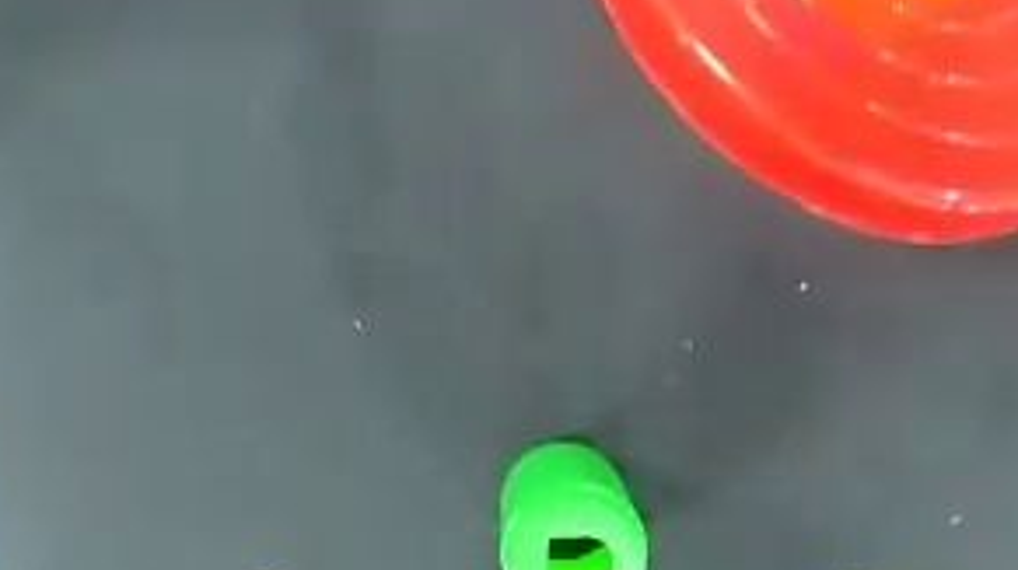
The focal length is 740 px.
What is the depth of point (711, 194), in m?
0.167
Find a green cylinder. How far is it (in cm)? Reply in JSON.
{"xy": [575, 536], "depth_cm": 11.3}
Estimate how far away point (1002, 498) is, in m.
0.168
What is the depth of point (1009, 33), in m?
0.149
